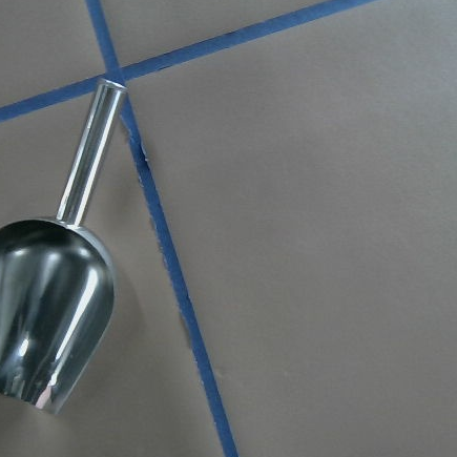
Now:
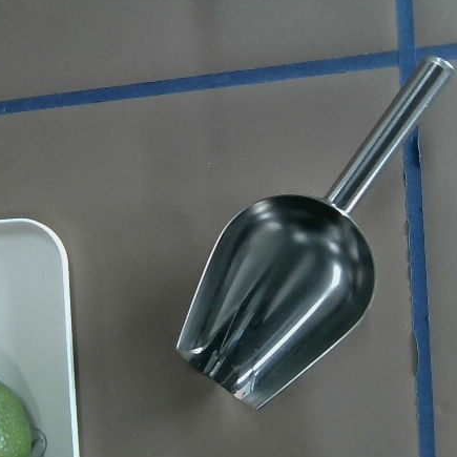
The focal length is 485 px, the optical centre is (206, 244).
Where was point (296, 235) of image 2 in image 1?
[46, 251]
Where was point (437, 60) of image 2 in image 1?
[107, 82]
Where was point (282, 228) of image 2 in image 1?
[30, 249]
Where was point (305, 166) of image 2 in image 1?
[54, 189]
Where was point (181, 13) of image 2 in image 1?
out of view
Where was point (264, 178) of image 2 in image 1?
[21, 207]
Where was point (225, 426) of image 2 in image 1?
[43, 438]
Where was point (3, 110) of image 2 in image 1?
out of view
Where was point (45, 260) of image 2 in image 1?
out of view
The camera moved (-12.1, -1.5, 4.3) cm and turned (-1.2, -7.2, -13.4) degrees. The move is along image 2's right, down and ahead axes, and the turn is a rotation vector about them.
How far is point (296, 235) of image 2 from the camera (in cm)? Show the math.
Same point in image 1: (46, 251)
Lens distortion: small
Corrected for the turn = (46, 251) rotated by (1.2, 7.2, 13.4) degrees = (114, 212)
Disparity in x = 114 - 296 = -182 px
Pixels from centre = 114 - 206 = -92 px
Depth = (focal length × move right - pixels from centre × move ahead) / disparity = (485 × (-12.1) - (-92) × 4.3) / (-182) = (-5868.5 - (-395.6)) / (-182) = -5472.9 / (-182) = 30.1 cm
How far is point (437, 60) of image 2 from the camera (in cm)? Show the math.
Same point in image 1: (107, 82)
Lens distortion: small
Corrected for the turn = (107, 82) rotated by (1.2, 7.2, 13.4) degrees = (209, 61)
Disparity in x = 209 - 437 = -228 px
Pixels from centre = 209 - 206 = 3 px
Depth = (focal length × move right - pixels from centre × move ahead) / disparity = (485 × (-12.1) - 3 × 4.3) / (-228) = (-5868.5 - 12.9) / (-228) = -5881.4 / (-228) = 25.8 cm
